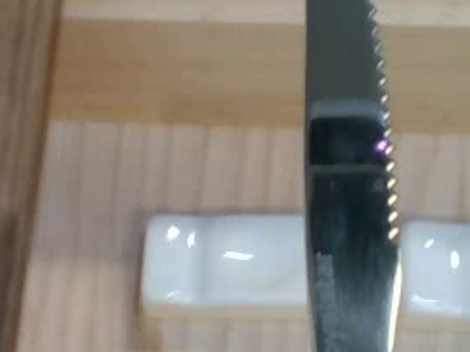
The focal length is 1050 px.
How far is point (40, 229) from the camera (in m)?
0.472
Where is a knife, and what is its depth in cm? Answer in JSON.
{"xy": [351, 184], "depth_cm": 16.3}
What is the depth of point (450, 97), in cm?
43.6
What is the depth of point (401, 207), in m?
0.459
